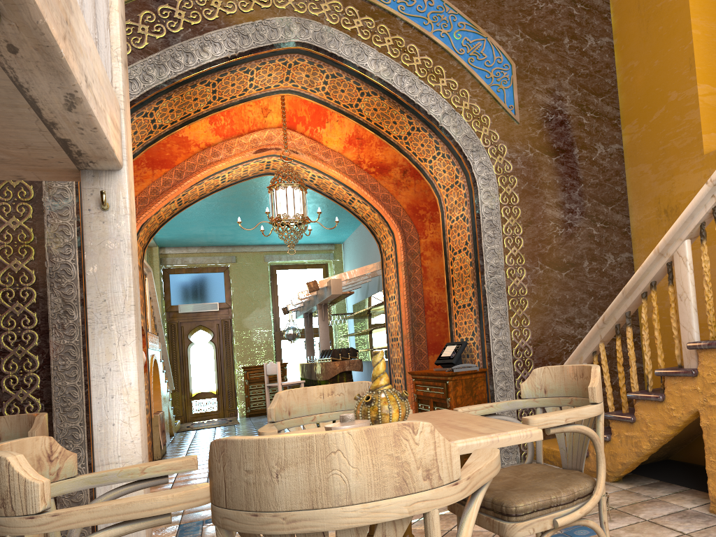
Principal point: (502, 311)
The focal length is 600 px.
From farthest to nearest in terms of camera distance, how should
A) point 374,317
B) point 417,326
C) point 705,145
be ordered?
point 374,317 → point 417,326 → point 705,145

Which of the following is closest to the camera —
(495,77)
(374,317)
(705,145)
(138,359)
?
(138,359)

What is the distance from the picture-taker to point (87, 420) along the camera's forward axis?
4.88m

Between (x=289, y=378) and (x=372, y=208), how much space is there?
27.0ft

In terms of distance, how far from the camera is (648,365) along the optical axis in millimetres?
4747

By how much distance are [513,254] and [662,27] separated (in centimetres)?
301

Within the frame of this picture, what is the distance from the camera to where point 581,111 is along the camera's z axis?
7.17m

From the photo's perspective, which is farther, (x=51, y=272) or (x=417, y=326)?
(x=417, y=326)

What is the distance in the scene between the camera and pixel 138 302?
3412mm

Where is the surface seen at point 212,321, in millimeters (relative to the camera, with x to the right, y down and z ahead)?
(-7500, 280, 15445)

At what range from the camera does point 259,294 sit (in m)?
15.8

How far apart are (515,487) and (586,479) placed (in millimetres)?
334

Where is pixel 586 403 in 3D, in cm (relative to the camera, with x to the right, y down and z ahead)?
(43, 46, 296)

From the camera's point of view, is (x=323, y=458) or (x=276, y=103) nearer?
(x=323, y=458)

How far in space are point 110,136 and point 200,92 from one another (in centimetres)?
337

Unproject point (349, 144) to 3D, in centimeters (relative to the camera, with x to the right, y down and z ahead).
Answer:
(-236, -255, 911)

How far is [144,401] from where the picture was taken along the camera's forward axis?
3402mm

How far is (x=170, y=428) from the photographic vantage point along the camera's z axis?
474 inches

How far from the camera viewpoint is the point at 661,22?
664cm

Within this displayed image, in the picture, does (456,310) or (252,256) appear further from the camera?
(252,256)

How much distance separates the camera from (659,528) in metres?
3.89

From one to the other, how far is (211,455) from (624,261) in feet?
20.6

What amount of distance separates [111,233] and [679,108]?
545 centimetres
